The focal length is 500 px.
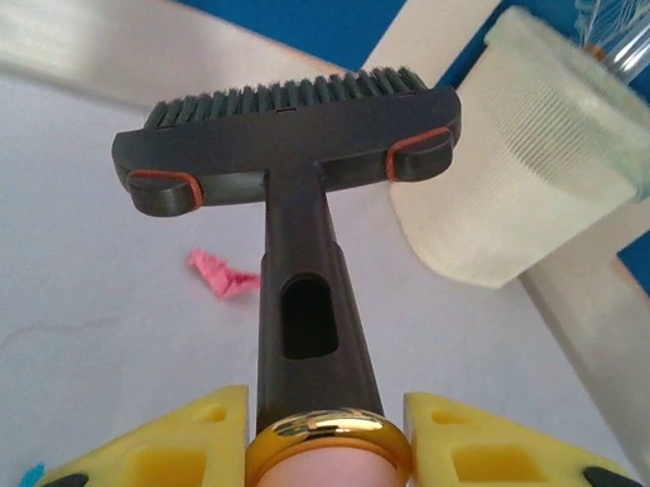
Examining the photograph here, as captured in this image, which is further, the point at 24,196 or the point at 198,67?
the point at 198,67

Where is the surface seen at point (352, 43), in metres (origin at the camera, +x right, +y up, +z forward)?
(0.035, 0.256, 0.627)

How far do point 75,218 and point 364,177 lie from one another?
1.149 feet

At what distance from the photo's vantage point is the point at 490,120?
1.900 ft

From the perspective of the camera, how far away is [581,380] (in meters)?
0.711

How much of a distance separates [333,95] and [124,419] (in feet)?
0.896

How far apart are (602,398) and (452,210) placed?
38.6 cm

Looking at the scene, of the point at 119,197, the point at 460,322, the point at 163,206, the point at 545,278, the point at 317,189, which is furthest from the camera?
the point at 545,278

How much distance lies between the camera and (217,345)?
433 mm

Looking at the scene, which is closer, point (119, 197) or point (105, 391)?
point (105, 391)

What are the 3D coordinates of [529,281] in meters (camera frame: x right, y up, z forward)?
(0.343, -0.065, 0.831)

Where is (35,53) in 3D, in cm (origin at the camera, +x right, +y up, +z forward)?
(-31.0, 20.4, 52.5)

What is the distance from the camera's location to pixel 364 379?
0.301 ft

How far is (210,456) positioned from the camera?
7.2cm

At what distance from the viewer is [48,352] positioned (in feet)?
1.164

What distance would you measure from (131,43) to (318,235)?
0.515 meters

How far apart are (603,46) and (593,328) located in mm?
438

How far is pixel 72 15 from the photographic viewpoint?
50.7 centimetres

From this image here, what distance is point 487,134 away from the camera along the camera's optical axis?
57.9cm

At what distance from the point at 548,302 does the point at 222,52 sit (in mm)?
642

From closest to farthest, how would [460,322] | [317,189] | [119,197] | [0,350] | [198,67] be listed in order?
1. [317,189]
2. [0,350]
3. [119,197]
4. [198,67]
5. [460,322]

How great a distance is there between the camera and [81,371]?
0.359m

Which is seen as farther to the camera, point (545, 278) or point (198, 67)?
point (545, 278)
